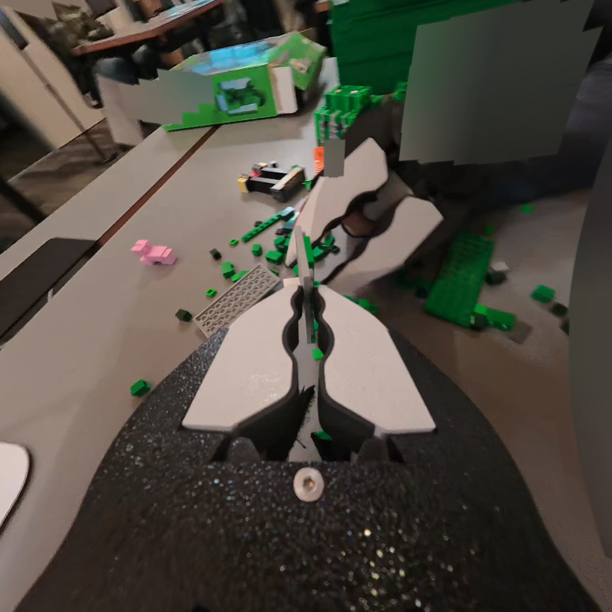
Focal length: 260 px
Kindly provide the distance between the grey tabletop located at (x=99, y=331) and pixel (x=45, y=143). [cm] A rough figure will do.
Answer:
423 cm
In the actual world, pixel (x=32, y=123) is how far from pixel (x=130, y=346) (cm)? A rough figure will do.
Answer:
It's about 419 cm.
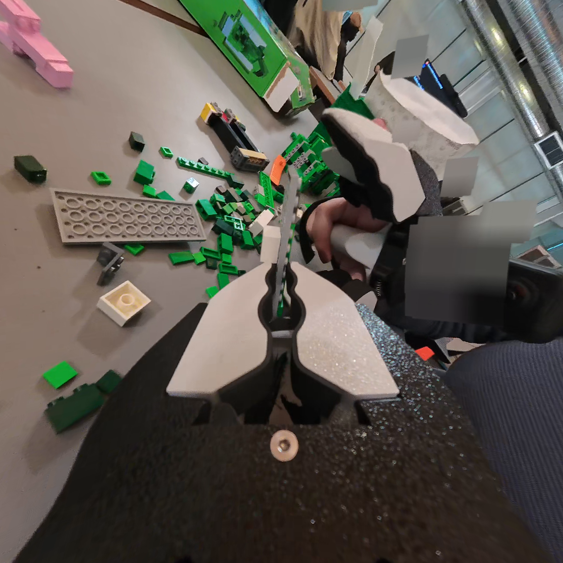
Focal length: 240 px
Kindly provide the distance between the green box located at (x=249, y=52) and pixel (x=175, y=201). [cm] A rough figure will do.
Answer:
42 cm
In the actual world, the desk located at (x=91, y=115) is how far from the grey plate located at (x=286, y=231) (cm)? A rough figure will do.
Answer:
It's about 18 cm.
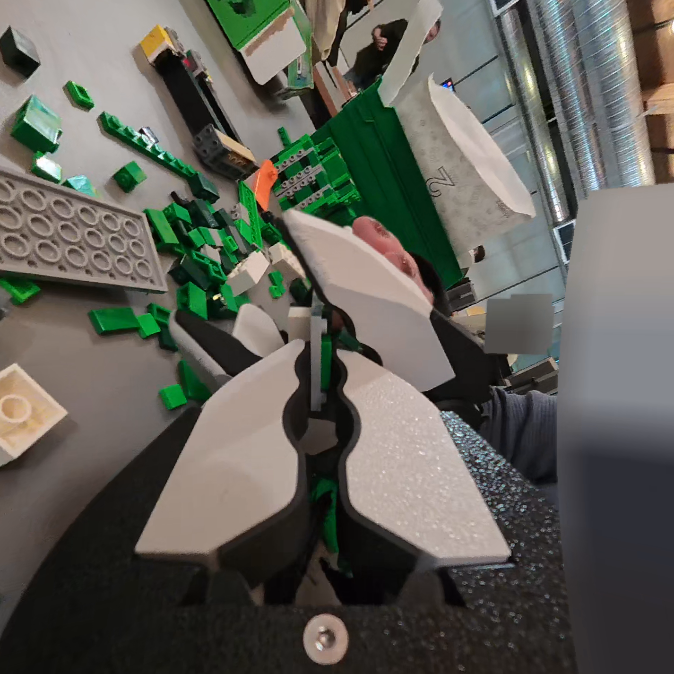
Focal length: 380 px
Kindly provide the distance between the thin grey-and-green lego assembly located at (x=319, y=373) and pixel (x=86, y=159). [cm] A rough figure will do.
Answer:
13 cm
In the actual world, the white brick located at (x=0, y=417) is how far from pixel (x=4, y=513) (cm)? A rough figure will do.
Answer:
It's about 2 cm.
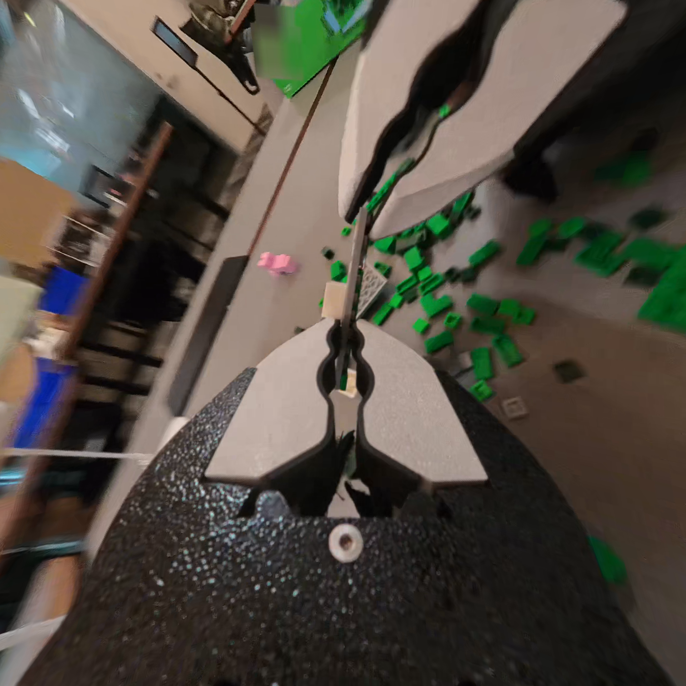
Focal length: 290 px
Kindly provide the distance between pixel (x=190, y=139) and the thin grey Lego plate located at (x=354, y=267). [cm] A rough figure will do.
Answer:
431 cm
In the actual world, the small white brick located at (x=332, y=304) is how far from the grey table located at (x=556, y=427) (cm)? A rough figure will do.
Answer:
It's about 11 cm.
